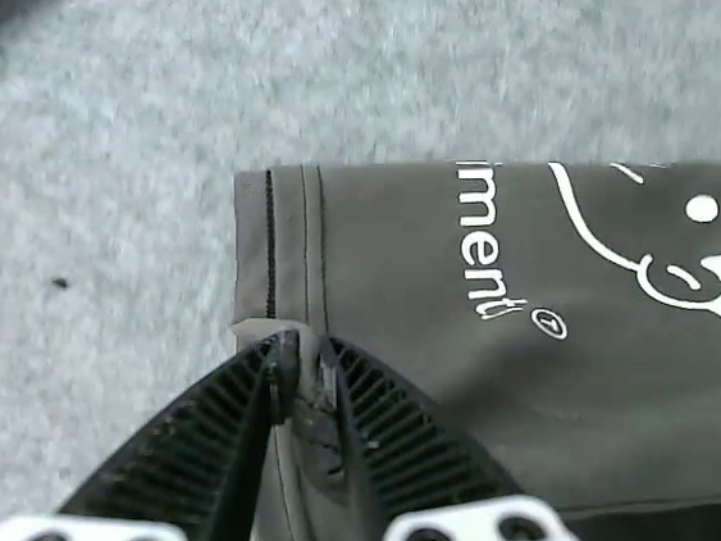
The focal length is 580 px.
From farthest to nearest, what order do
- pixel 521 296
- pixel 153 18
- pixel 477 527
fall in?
pixel 153 18 → pixel 521 296 → pixel 477 527

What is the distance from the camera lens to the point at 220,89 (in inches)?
8.80

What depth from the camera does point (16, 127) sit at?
0.221 metres

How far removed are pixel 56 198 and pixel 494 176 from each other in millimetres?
164

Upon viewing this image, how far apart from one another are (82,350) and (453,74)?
175 mm

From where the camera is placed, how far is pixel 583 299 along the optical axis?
19.8 cm

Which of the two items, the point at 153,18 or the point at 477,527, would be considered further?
the point at 153,18

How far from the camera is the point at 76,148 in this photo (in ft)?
0.723

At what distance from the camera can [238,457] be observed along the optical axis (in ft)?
0.303

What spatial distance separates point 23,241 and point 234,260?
8.1 cm

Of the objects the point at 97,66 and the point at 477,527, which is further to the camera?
the point at 97,66

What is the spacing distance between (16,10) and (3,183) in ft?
0.235

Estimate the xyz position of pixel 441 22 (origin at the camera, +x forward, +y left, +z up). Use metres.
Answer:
(0.228, -0.031, 0.097)

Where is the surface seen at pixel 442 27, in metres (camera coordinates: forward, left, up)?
(0.228, -0.032, 0.095)

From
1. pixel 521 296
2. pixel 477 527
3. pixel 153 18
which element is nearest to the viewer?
pixel 477 527

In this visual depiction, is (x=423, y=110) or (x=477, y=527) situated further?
(x=423, y=110)

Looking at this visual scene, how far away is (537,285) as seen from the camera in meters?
0.197

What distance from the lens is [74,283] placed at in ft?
0.706

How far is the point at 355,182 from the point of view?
20.2 cm

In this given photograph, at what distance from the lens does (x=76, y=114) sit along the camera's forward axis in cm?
22.2

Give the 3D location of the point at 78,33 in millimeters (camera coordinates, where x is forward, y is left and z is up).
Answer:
(225, 112, 94)

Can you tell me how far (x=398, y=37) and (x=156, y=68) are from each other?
3.77 inches

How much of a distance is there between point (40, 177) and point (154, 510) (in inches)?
7.17
